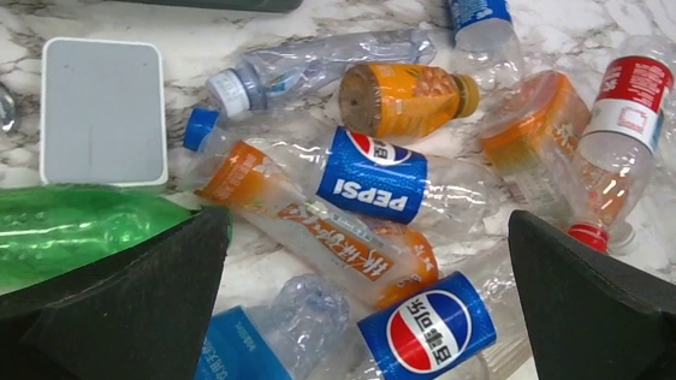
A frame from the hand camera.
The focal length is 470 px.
- Is the Pepsi bottle located at 466,316 left or right of the robot hand? Return JSON.
- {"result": "right"}
- Would the gripper still be short of the Pepsi-capped bottle located at 373,178 after advancing 7 cm in the direction it points? Return JSON.
- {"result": true}
- which way to nudge the arm for the small orange bottle located at 393,101, left or right
Return JSON.
- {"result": "right"}
